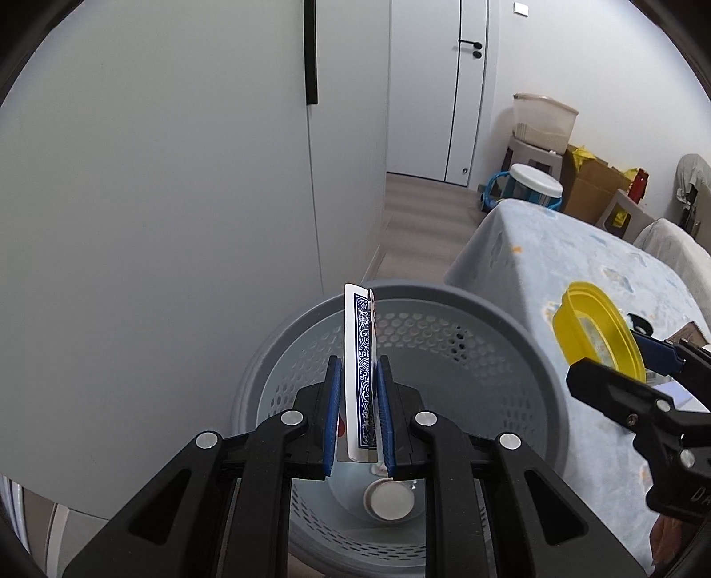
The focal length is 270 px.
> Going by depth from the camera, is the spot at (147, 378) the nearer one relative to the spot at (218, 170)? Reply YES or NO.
YES
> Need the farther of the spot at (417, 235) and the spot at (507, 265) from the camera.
the spot at (417, 235)
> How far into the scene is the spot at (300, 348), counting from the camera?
252mm
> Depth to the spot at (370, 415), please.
103mm
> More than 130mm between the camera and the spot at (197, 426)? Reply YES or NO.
YES
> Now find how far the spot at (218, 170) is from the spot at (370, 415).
240mm
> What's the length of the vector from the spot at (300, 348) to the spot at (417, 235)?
1066mm
